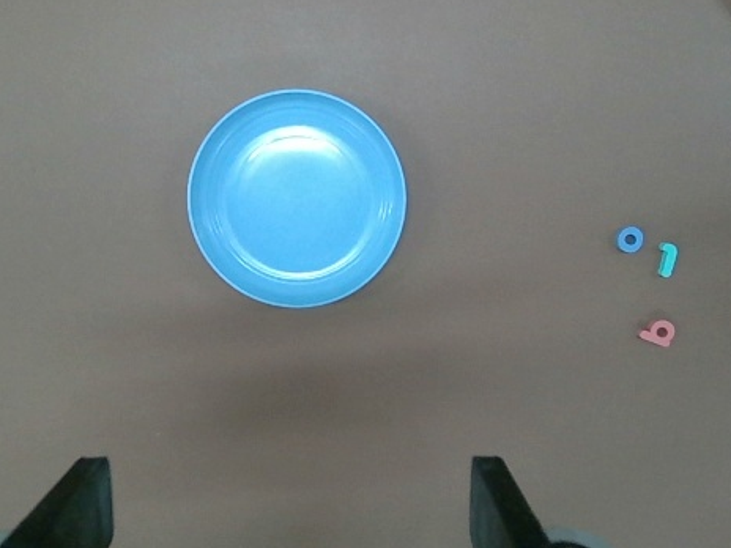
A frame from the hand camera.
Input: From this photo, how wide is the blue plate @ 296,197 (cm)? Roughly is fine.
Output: 20 centimetres
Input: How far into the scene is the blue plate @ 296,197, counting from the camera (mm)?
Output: 572 millimetres
